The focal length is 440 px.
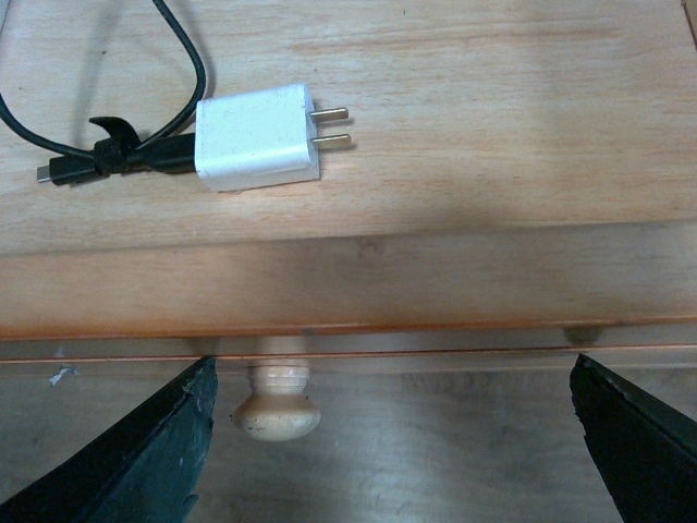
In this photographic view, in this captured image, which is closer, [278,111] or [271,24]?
[278,111]

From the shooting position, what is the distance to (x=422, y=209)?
15.8 centimetres

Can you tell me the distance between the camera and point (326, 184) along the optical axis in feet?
0.534

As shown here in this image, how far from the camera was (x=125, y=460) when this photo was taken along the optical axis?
0.067m

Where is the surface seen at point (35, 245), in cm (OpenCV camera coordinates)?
(-12.6, -0.8, 17.2)

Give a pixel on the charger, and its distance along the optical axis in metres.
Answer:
(255,138), 0.145 metres

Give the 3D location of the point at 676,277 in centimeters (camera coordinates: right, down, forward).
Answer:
(6.1, 0.2, 7.9)

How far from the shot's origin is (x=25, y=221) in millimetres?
176

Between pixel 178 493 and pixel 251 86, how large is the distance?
15.6cm

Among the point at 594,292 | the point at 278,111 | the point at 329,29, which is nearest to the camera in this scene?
the point at 594,292

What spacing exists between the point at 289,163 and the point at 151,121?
78 millimetres

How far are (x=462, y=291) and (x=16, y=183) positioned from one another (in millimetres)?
197

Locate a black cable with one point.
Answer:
[200, 78]

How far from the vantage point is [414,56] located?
0.179 meters

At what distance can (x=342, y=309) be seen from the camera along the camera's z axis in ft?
0.252

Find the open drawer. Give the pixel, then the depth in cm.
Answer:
[490,87], 17.2 cm

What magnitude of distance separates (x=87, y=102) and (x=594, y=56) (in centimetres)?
21.7

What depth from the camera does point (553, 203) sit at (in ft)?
0.511

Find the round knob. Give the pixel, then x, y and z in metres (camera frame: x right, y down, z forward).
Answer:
(277,404), at (-0.016, 0.031, 0.098)

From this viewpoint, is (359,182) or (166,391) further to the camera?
(359,182)

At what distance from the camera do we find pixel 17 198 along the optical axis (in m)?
0.180
